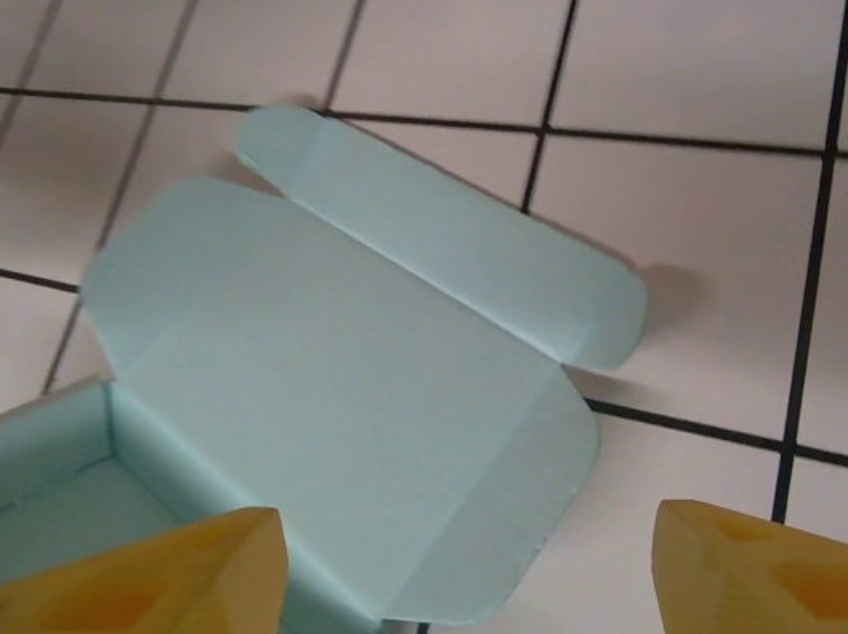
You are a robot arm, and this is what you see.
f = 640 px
required gripper move to reach the tile @ [704, 37]: right 9.2 centimeters / up 5.7 centimeters / forward 19.0 centimeters
end effector lateral offset to the paper box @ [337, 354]: left 4.8 centimeters
the paper box depth from viewpoint: 24.7 centimeters
